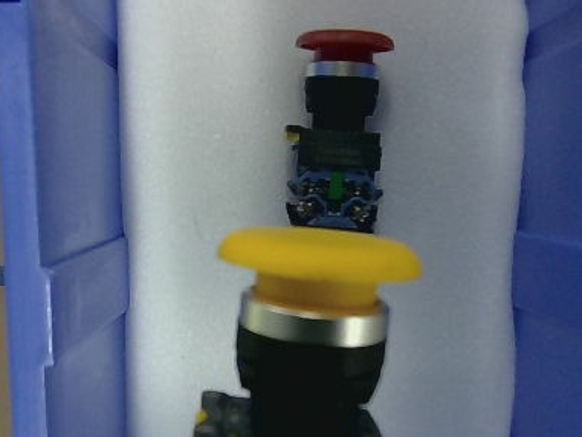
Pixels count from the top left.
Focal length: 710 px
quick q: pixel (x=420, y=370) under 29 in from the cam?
Yes
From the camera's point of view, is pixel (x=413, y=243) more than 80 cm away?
No
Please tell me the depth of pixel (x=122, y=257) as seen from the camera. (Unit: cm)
31
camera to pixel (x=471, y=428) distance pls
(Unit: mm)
336
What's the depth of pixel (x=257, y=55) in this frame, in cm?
32
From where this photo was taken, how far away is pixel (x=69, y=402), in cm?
24
